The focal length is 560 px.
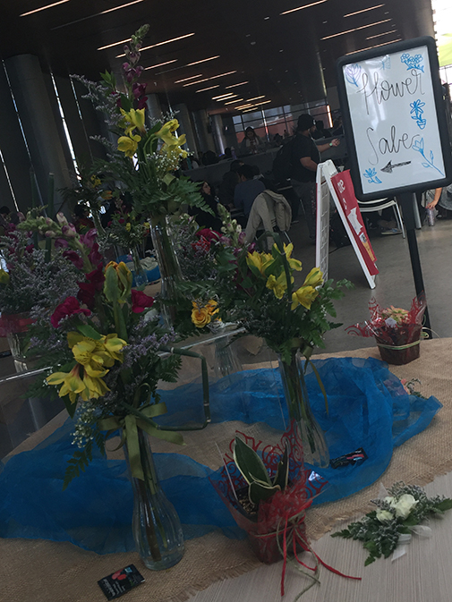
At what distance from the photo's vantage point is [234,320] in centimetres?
126

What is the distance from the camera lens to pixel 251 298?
122 cm

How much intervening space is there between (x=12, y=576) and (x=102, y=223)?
3.06 m

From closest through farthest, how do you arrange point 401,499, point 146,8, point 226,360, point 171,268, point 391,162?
1. point 401,499
2. point 226,360
3. point 171,268
4. point 391,162
5. point 146,8

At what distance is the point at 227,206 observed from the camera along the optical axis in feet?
17.0

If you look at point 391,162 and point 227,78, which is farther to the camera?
point 227,78

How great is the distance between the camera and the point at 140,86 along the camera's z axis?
155 centimetres

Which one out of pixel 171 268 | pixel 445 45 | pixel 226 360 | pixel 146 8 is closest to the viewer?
pixel 226 360

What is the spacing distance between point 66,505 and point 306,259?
2.63m

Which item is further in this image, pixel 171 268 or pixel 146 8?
pixel 146 8

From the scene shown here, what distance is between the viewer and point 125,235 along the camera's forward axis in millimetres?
2693

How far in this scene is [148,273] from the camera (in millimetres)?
3223

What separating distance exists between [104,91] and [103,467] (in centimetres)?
98

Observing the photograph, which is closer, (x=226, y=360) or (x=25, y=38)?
(x=226, y=360)

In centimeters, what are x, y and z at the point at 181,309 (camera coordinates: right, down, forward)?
(-11, 2, 141)

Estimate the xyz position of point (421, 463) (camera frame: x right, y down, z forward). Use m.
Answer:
(0.42, 0.35, 1.20)

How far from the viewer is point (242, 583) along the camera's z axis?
98 cm

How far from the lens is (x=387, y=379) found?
1515mm

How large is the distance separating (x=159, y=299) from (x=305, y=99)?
3974mm

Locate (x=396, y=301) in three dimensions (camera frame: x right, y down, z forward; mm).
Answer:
(1298, 7, 4238)

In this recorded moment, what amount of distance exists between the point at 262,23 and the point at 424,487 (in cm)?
451

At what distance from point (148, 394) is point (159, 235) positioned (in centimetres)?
72

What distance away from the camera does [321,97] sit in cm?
488
